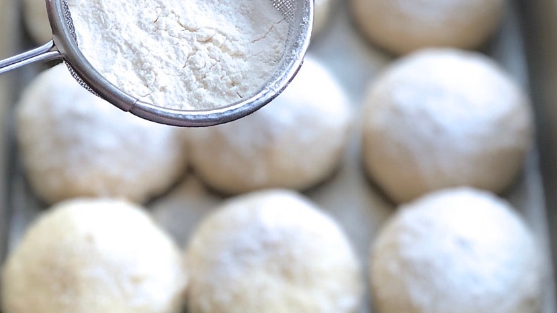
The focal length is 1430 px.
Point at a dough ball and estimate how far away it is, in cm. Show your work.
Location: (94, 268)
Endpoints: (3, 271), (183, 264)
Size in pixels = sqrt((183 - 3)^2 + (271 - 264)^2) = 180 px
Actual size: about 6.4 cm
Distance from the camera = focal length * actual size / size in pixels = 1430 * 6.4 / 180 = 50.8 cm
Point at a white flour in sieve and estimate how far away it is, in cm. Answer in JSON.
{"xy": [174, 26], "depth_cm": 40.2}
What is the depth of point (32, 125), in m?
0.55
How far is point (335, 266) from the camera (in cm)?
51.7
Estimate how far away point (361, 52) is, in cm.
60.8
